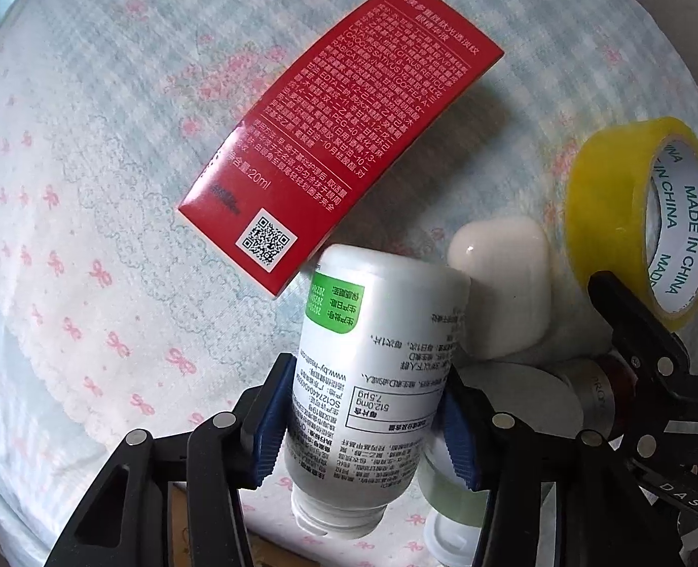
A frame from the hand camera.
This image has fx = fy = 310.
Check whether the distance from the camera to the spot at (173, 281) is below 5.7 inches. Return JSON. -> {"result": true}
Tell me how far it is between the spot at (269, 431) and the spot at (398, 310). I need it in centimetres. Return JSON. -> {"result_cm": 4.9}
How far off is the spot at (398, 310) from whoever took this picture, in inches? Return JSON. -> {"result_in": 2.9}
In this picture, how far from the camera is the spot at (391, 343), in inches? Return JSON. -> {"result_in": 2.9}
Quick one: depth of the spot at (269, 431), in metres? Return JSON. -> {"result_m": 0.079}
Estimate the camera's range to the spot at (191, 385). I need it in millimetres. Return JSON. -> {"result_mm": 109}
